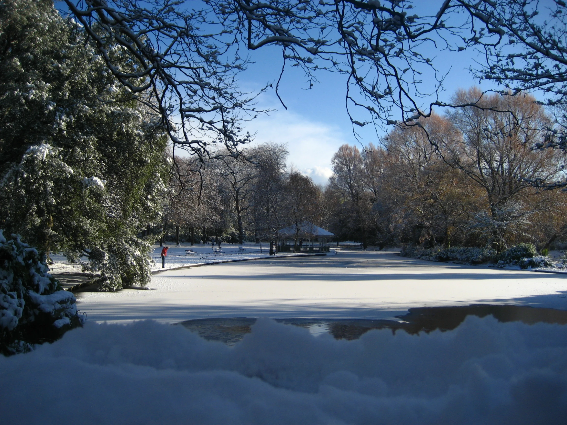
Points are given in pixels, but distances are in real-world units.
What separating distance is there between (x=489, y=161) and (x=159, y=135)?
2614 centimetres

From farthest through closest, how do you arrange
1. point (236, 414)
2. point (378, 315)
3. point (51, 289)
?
point (378, 315) → point (51, 289) → point (236, 414)

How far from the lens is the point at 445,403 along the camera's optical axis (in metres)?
2.22

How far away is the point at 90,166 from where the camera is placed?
13141 mm

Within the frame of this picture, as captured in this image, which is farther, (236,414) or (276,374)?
(276,374)

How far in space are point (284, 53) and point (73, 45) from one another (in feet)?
33.0

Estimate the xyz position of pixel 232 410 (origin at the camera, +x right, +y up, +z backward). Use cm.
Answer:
(-24, -94, -203)

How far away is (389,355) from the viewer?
2861 mm

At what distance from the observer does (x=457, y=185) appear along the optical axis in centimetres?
3612

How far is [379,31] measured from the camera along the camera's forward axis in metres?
4.28

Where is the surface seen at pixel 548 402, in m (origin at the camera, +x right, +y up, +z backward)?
(1.43, -1.03, -2.30)

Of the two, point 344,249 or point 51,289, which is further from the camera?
point 344,249

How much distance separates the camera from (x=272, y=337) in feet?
9.70

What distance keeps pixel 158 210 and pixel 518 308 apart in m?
12.7

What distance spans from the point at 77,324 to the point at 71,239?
31.3 feet

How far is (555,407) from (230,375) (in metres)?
1.74

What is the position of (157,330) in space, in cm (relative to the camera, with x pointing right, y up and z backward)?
(-93, -87, -314)

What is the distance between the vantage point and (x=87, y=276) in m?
19.9

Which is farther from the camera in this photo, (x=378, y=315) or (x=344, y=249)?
(x=344, y=249)

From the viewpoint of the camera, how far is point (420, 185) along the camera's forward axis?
127 ft

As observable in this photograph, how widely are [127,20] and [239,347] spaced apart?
3.80 metres

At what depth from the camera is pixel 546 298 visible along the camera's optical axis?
13180mm

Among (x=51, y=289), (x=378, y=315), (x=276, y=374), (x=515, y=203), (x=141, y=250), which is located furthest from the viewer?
(x=515, y=203)
